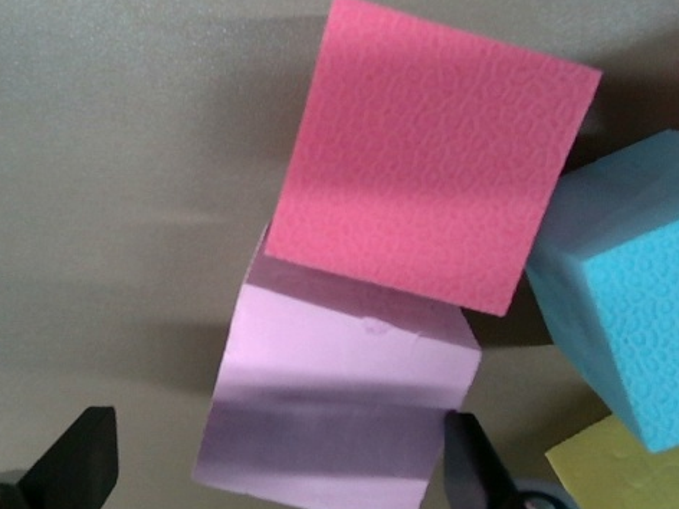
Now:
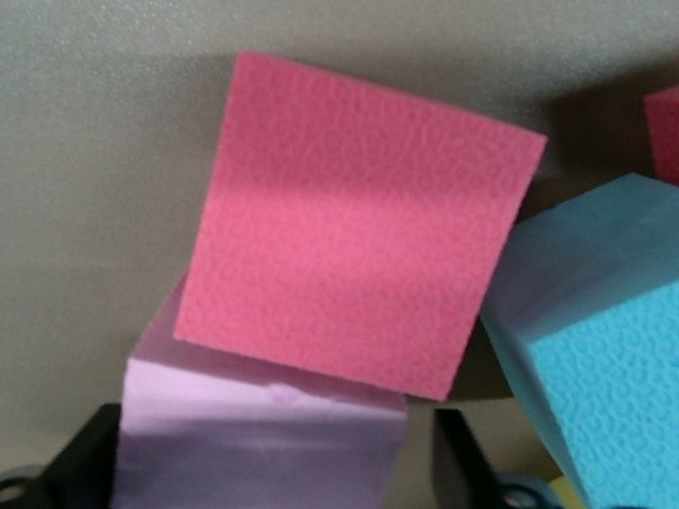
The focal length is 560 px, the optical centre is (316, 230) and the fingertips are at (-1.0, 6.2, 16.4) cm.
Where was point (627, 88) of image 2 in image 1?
[664, 51]
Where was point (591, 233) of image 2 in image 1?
[633, 177]
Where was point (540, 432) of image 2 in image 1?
[582, 369]
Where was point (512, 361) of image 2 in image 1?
[559, 295]
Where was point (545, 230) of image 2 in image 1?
[588, 179]
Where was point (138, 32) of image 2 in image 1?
out of view
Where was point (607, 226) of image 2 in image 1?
[647, 171]
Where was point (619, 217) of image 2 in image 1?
[658, 164]
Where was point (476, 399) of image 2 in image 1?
[522, 345]
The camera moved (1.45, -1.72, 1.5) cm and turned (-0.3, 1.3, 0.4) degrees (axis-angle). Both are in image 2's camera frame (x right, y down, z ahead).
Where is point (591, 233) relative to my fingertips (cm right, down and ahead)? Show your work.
Same point in image 1: (633, 177)
Lens distortion: small
Corrected for the turn = (633, 177) rotated by (0.3, -1.3, -0.4) degrees = (616, 173)
Parallax in y = 173 - 233 = -60 px
Pixels from centre = 173 - 230 = -57 px
Depth = (focal length * move down - pixels from centre * move ahead) / parallax = (560 * (-1.72) - (-57) * 1.5) / (-60) = (-963.2 - (-85.5)) / (-60) = -877.7 / (-60) = 14.6 cm
Right of the camera = (x - centre x) * depth / focal length = (591 - 316) * 14.6 / 560 = 7.2 cm
Down from the camera = (y - centre y) * depth / focal length = (233 - 230) * 14.6 / 560 = 0.1 cm
From the fingertips = (right, down, depth) - fingertips = (7.2, 0.1, 14.6) - (-1.0, 6.2, 16.4) = (8.2, -6.1, -1.8) cm
Between the fingers? no
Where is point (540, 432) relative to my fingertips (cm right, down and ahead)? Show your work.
Same point in image 1: (582, 369)
Lens distortion: small
Corrected for the turn = (582, 369) rotated by (0.3, -1.3, -0.4) degrees = (567, 363)
Parallax in y = 363 - 432 = -69 px
Pixels from centre = 363 - 230 = 133 px
Depth = (focal length * move down - pixels from centre * move ahead) / parallax = (560 * (-1.72) - 133 * 1.5) / (-69) = (-963.2 - 199.5) / (-69) = -1162.7 / (-69) = 16.9 cm
Right of the camera = (x - centre x) * depth / focal length = (540 - 316) * 16.9 / 560 = 6.8 cm
Down from the camera = (y - centre y) * depth / focal length = (432 - 230) * 16.9 / 560 = 6.1 cm
From the fingertips = (right, down, depth) - fingertips = (6.8, 6.1, 16.9) - (-1.0, 6.2, 16.4) = (7.8, -0.1, 0.5) cm
Between the fingers? no
